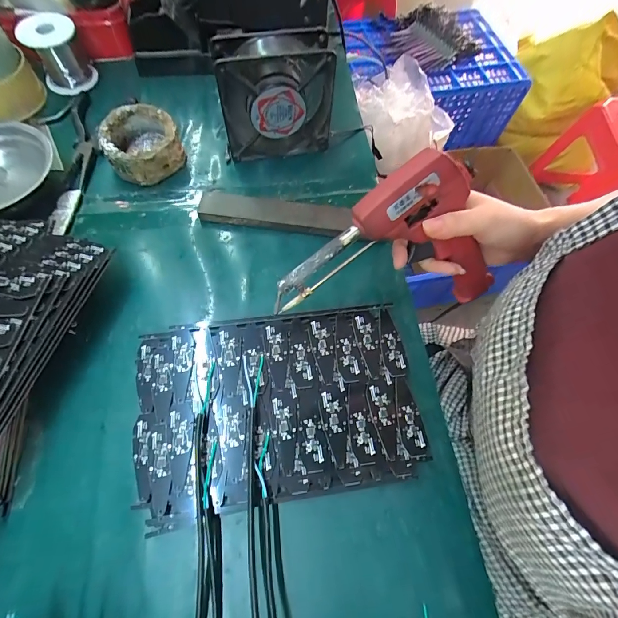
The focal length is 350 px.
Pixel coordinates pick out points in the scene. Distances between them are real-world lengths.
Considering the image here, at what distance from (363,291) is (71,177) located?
1.166 feet

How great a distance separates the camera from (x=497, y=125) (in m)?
1.131

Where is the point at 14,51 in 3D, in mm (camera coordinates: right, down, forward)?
(-342, -300, 409)

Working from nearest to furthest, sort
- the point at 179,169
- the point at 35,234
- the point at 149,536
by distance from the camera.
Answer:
1. the point at 149,536
2. the point at 35,234
3. the point at 179,169

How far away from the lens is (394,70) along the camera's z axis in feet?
2.332

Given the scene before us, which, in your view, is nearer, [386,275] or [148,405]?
[148,405]

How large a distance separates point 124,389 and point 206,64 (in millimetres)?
420

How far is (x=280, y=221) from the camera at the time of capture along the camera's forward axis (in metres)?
0.385

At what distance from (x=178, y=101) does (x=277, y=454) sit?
1.472ft

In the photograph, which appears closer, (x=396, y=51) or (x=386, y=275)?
(x=386, y=275)

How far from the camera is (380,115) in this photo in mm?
655

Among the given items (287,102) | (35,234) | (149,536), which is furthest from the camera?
(287,102)

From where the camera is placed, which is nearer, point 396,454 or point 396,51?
point 396,454

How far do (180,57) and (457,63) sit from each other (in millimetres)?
968

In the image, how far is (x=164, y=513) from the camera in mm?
277

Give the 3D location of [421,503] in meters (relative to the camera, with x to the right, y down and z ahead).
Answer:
(0.094, 0.162, 0.293)

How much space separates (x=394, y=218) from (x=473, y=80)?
111.7 cm

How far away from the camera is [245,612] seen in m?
0.258

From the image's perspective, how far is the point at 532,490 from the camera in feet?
0.605

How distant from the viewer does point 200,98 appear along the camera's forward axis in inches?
18.02

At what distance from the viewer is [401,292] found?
0.361 meters

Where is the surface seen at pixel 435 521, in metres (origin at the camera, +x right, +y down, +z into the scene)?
(0.104, 0.174, 0.288)

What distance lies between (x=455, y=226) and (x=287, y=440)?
222 millimetres
